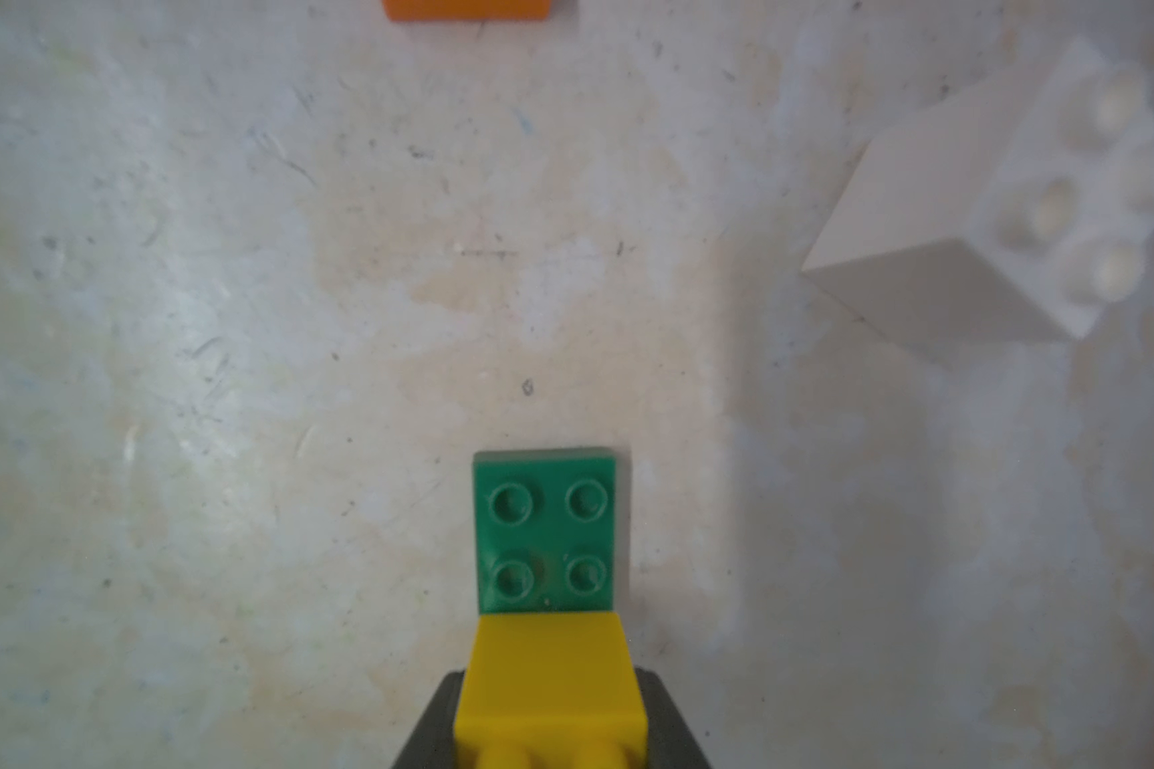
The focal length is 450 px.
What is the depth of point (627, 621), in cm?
11.5
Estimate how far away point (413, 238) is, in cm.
9.2
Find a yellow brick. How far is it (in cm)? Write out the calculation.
Location: (552, 723)
Opposite edges: (458, 707), (642, 707)
Size in the image = 642 - 458 = 184 px
Physical size ≈ 3.0 cm
Depth = focal length · physical size / size in the image = 450 · 3.0 / 184 = 7.3 cm
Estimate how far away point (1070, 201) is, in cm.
6.6
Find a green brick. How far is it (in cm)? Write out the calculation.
Location: (543, 494)
Opposite edges: (543, 450), (547, 611)
Size in the image = √((547 - 543)² + (611 - 450)²) = 161 px
Physical size ≈ 3.2 cm
Depth = focal length · physical size / size in the image = 450 · 3.2 / 161 = 8.9 cm
